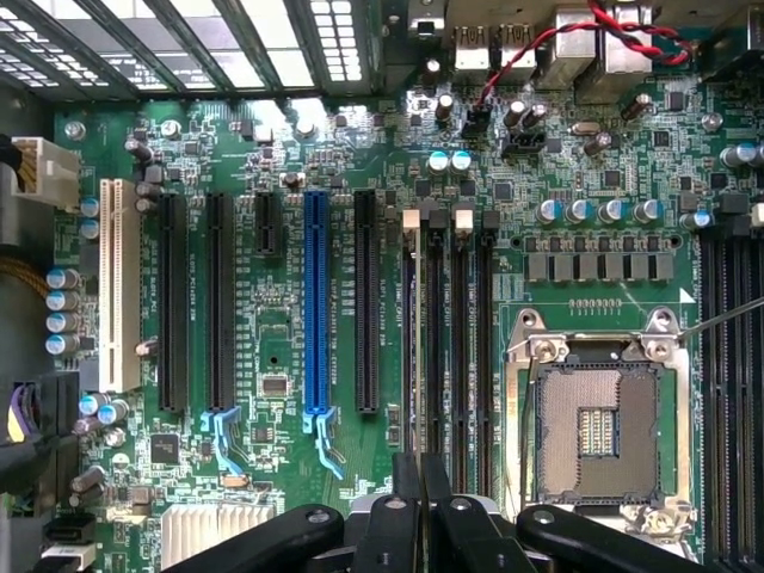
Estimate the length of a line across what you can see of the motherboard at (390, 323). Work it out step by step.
Real span ≈ 26.9 cm
Opposite edges: (55, 331), (699, 316)
Span in the image = sqrt((699 - 55)^2 + (331 - 316)^2) = 644 px
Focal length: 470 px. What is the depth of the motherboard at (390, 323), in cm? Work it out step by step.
Distance from the camera = focal length * real span / span in the image = 470 * 26.9 / 644 = 19.6 cm
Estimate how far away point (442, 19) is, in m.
0.173
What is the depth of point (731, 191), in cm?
19.6
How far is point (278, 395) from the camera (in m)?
0.199
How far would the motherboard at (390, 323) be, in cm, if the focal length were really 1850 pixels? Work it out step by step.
Distance from the camera = focal length * real span / span in the image = 1850 * 26.9 / 644 = 77.3 cm
